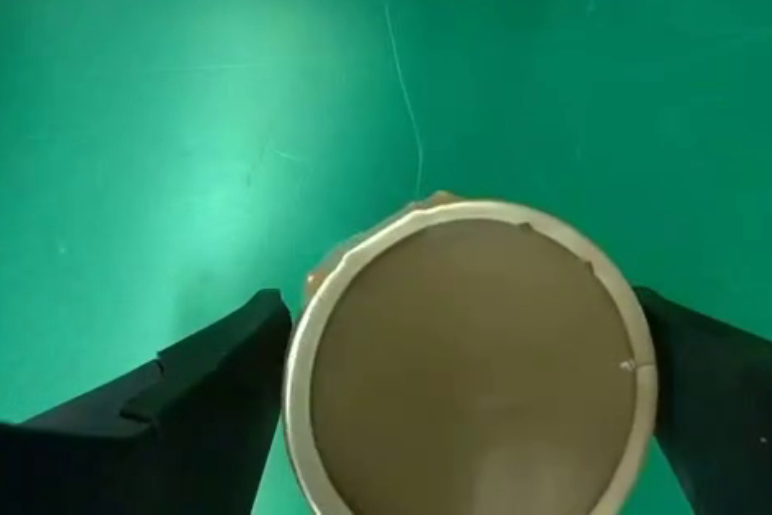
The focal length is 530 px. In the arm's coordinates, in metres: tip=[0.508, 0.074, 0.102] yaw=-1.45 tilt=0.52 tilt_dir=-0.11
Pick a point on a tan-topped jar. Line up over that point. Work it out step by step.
Tan-topped jar: at (471, 358)
Going straight down, the gripper lands at: (455, 317)
Gap right in the image ≈ -0.001 m
Gap up in the image ≈ -0.007 m
Image right, in the arm's axes = (cos(yaw), sin(yaw)) = (cos(-1.45), sin(-1.45)) = (0.121, -0.993)
Image up, in the arm's axes = (-sin(yaw), cos(yaw)) = (0.993, 0.121)
Move = gap right · image right + gap up · image up = -0.001 · (0.121, -0.993) + (-0.007) · (0.993, 0.121) = (-0.007, 0.000) m
Target = tip + move = (0.508, 0.074) + (-0.007, 0.000) = (0.501, 0.074) m
Distance to move = √((-0.007)² + 0.000²) = 0.007 m
Lined up to begin with (within 0.02 m)? 0.007 < 0.02, so yes
